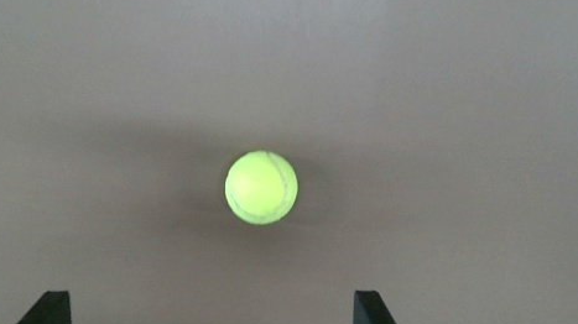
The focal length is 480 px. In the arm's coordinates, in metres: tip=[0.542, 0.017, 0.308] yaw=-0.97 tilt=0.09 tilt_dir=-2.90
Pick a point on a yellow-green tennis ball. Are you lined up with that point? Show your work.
Yellow-green tennis ball: pixel (260, 181)
Where the gripper would land: (243, 127)
Gap right in the picture ≈ 0.016 m
Gap up in the picture ≈ -0.038 m
Picture right, in the arm's axes = (cos(yaw), sin(yaw)) = (cos(-0.97), sin(-0.97)) = (0.565, -0.825)
Picture up, in the arm's axes = (-sin(yaw), cos(yaw)) = (0.825, 0.565)
Move = gap right × picture right + gap up × picture up = 0.016 × (0.565, -0.825) + (-0.038) × (0.825, 0.565) = (-0.022, -0.035) m
Target = tip + move = (0.542, 0.017) + (-0.022, -0.035) = (0.520, -0.018) m
Distance to move = √((-0.022)² + (-0.035)²) = 0.041 m
Lined up (within 0.02 m)? 0.041 ≥ 0.02, so no
